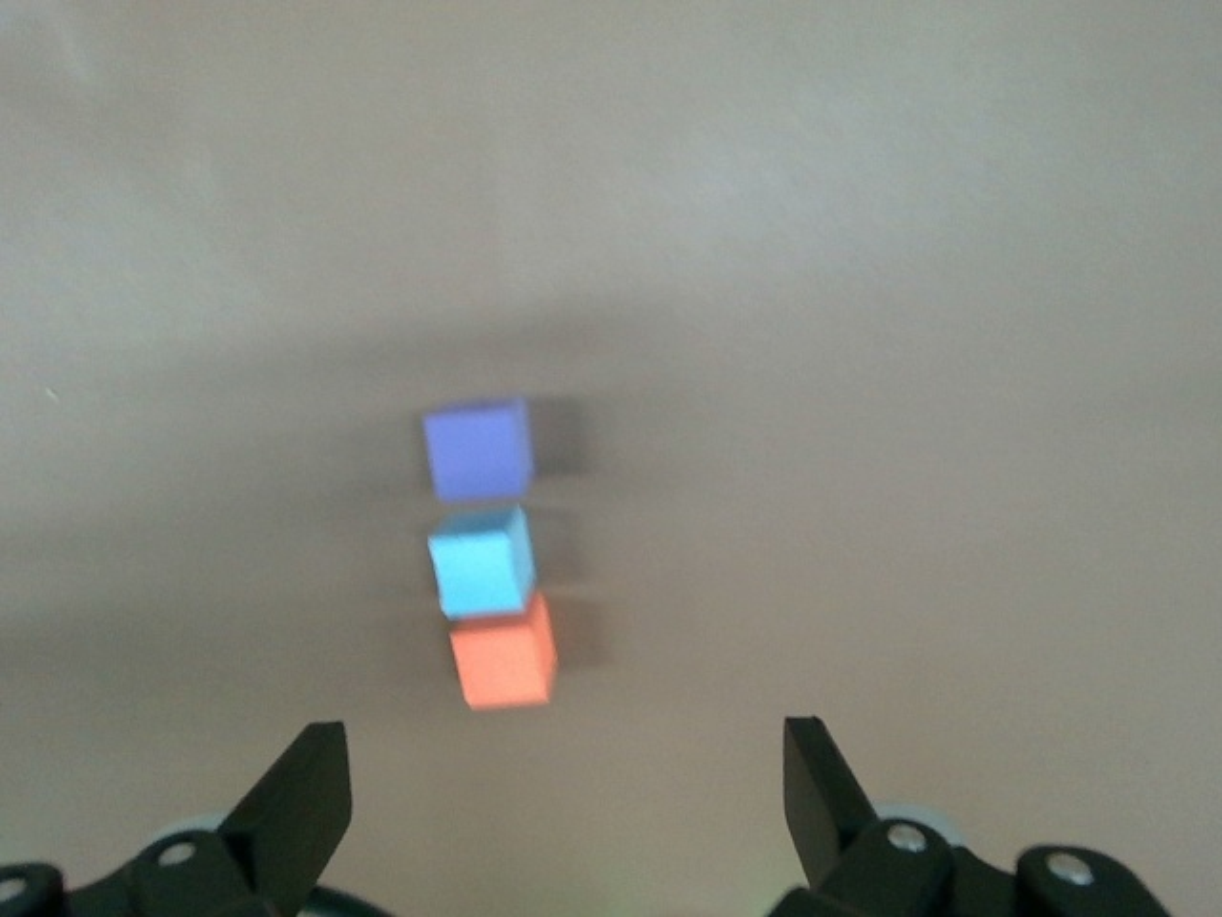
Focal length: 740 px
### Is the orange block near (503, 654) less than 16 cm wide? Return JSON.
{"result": true}

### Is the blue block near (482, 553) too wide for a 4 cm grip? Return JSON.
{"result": true}

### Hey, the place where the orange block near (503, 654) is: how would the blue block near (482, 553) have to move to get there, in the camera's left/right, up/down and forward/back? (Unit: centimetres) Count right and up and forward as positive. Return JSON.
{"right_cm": 1.1, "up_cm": -8.0, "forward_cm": 2.7}

